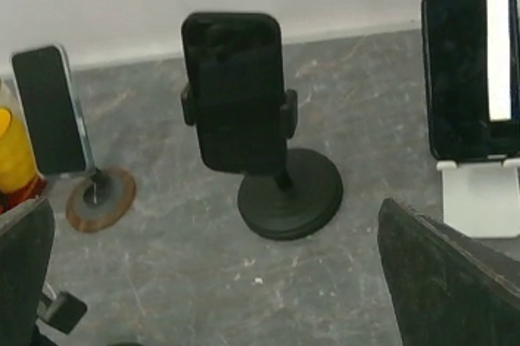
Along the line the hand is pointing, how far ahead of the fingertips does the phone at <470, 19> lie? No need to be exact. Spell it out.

thirty centimetres

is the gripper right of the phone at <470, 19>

no

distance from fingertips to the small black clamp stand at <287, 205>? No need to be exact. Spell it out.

forty-five centimetres

